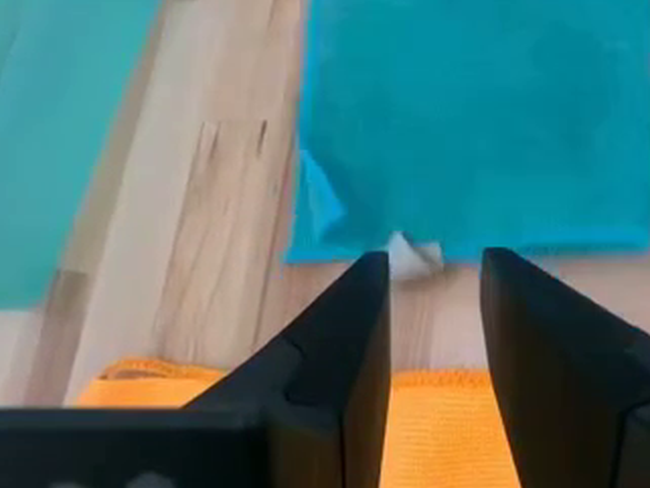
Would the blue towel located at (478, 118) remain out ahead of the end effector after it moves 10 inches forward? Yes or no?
No

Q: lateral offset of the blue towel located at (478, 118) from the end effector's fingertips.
0.032 metres right.

